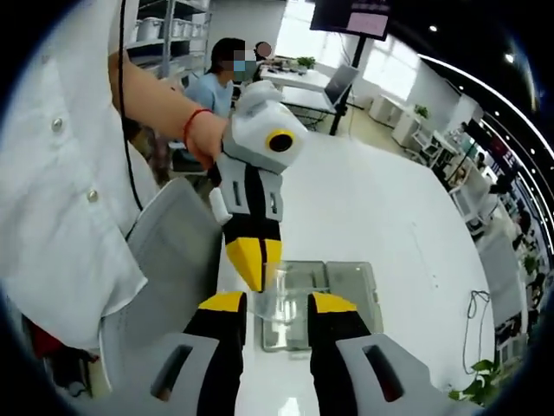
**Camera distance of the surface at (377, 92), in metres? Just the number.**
3.627

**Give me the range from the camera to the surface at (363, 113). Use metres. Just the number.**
3.986

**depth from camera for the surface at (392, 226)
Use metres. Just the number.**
0.479

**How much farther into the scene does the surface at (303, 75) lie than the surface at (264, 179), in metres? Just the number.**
1.906

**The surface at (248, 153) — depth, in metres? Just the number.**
0.170

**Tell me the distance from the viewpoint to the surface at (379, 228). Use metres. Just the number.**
0.464

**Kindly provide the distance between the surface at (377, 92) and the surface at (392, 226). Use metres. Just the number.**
5.126

